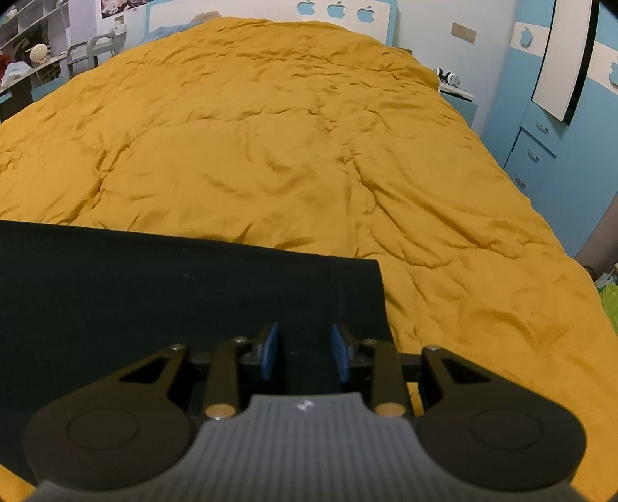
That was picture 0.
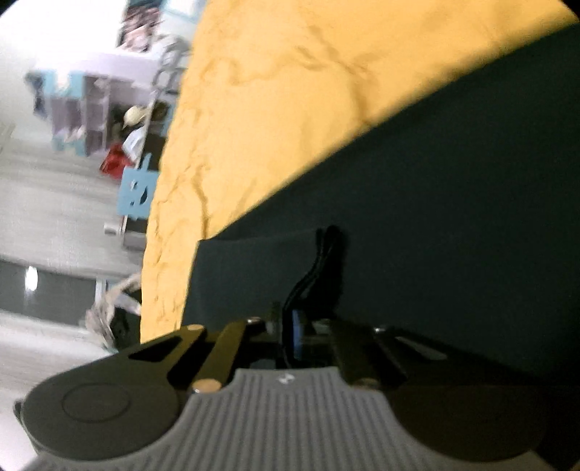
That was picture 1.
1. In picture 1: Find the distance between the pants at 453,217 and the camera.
98 mm.
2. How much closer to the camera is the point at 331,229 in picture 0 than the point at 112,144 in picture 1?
2146 mm.
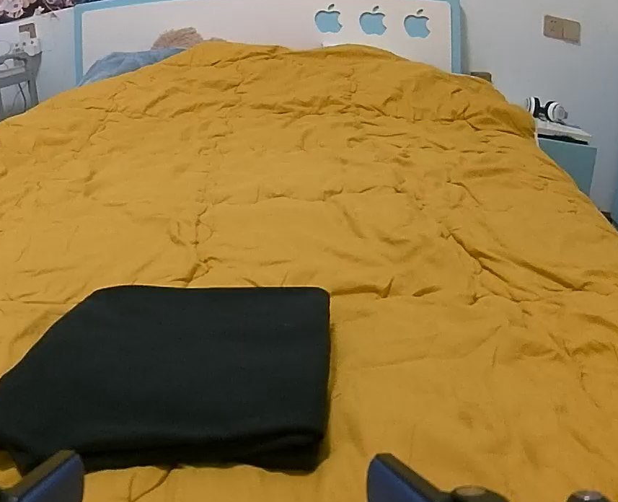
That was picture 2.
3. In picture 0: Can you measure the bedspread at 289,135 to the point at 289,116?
84 mm.
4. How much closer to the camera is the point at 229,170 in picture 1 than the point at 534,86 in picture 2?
1697 mm.
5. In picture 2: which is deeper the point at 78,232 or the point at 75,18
The point at 75,18.
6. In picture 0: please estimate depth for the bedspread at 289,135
371 mm.
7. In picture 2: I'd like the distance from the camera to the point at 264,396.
339 mm.
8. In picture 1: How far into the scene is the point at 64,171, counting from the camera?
2057 mm.
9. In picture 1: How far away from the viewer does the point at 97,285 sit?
2123 mm.
